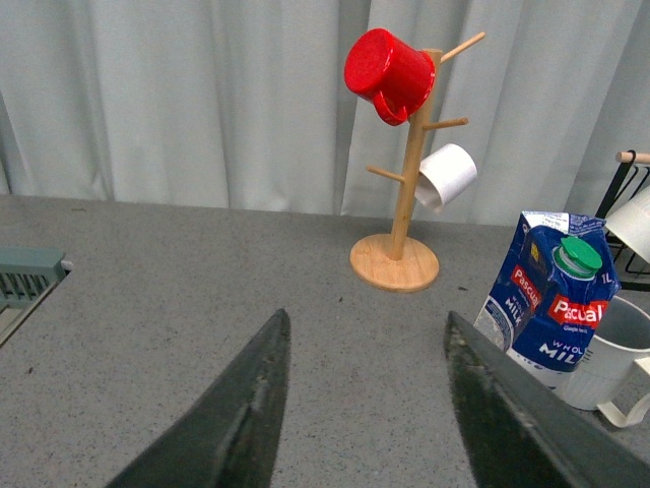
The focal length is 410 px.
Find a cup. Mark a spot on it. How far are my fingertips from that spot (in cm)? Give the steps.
Where the fingertips would meet: pixel (366, 324), depth ≈ 10.2 cm
Cup: pixel (391, 75), depth ≈ 39.3 cm
Forward = object depth - fingertip depth = 39.3 - 10.2 = 29.1 cm
Right of the fingertips ≈ 5.4 cm
Down from the fingertips ≈ -18.9 cm
Straight-line distance = sqrt(forward^2 + right^2 + down^2) = sqrt(29.1^2 + 5.4^2 + (-18.9)^2) = 35.1 cm
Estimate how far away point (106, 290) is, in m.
0.522
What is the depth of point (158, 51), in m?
0.576
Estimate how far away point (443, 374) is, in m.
0.439
